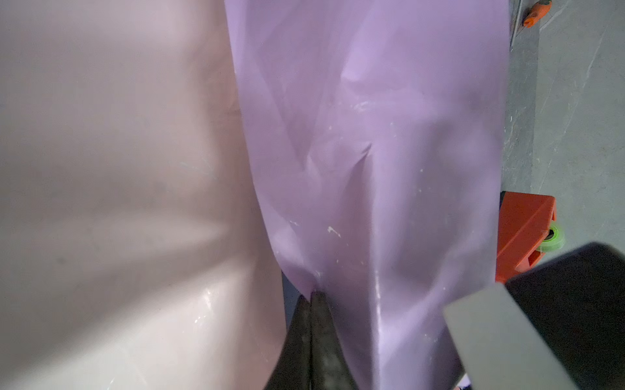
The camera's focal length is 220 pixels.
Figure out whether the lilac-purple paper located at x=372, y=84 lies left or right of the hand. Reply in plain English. right
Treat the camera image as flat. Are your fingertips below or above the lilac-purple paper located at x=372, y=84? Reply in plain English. The fingertips appear below the lilac-purple paper located at x=372, y=84 in the camera image.
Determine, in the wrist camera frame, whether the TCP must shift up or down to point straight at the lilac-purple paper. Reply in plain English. The gripper should go up.
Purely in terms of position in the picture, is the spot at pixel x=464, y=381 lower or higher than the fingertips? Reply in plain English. In the picture, the spot at pixel x=464, y=381 appears lower than the fingertips.
